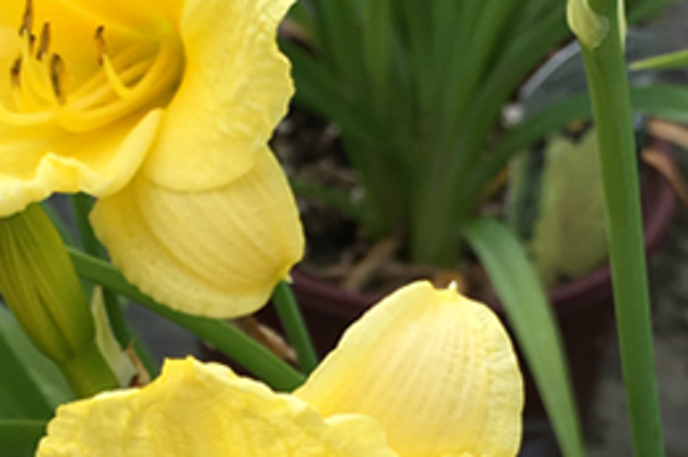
The real-world distance between point [242, 434] and the flower bud @ [45, 295] is approximately 7 cm.
The depth of the plant pot @ [563, 298] is 71 cm.
Between the green strap-like leaf @ [531, 332] and the green stem @ [631, 266], the distance is 23 cm.
Weighing the flower bud @ [45, 295] against the green strap-like leaf @ [531, 332] for camera distance, the nearer is the flower bud.
